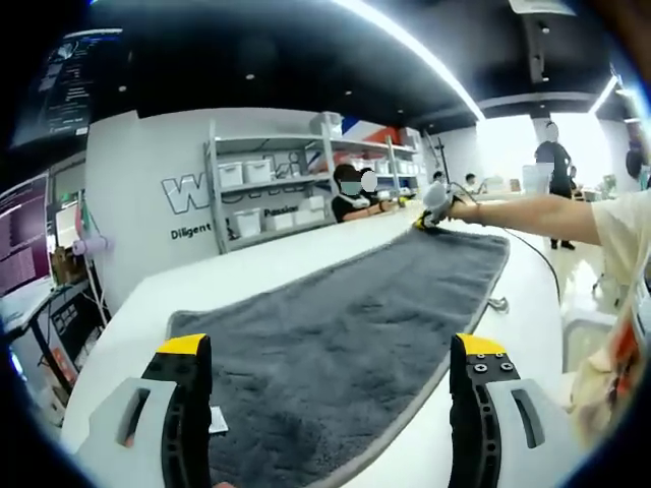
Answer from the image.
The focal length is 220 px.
Question: Where along the depth axis is the surface at (423, 172), counting from the camera? (in m) Just the number.
Answer: 4.56

Question: I'm trying to figure out if the surface at (331, 272) or the surface at (499, 149) is closer to the camera. Which?
Answer: surface at (331, 272)

Question: What distance separates the surface at (257, 233) from the camera? (in m) Just the number.
Answer: 2.33

Question: I need to know if the surface at (277, 115) is closer than 7 m to the camera.
Answer: yes

